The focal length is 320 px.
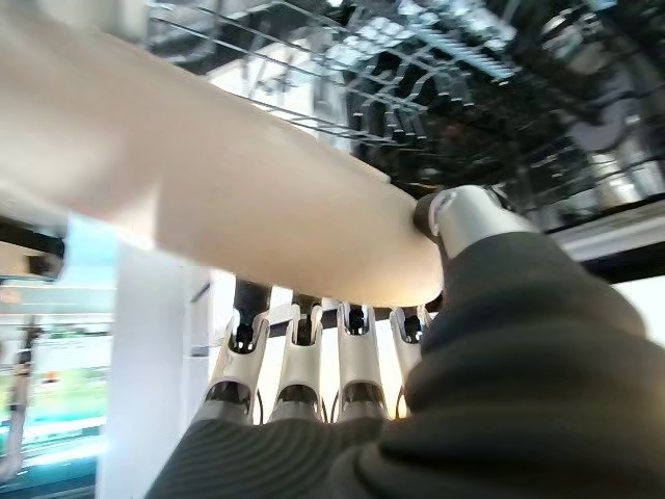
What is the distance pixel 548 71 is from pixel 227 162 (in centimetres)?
41.6

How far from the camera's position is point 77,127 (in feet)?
0.237

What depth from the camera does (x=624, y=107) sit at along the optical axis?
1.237 ft

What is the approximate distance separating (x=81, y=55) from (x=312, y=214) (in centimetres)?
6.4

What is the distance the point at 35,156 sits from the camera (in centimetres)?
7.2

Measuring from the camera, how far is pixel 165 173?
0.077 m

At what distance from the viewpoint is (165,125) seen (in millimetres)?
76

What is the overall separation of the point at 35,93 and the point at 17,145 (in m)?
0.012

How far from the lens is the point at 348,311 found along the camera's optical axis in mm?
119

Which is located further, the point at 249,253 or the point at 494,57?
the point at 494,57

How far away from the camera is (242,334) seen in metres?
0.109

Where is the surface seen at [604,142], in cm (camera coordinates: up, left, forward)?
(13.4, -34.6, 39.0)

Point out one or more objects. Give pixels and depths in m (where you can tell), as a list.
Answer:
- cream plate (209,197): 0.080 m
- dark wire dishwasher rack (416,95)

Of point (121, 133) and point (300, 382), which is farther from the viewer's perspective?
point (300, 382)

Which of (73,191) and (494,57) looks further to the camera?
(494,57)

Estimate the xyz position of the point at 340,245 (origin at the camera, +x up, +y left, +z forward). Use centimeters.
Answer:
(0.2, -0.5, 9.5)

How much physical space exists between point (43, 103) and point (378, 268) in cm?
9.4

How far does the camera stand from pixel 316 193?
0.088 metres
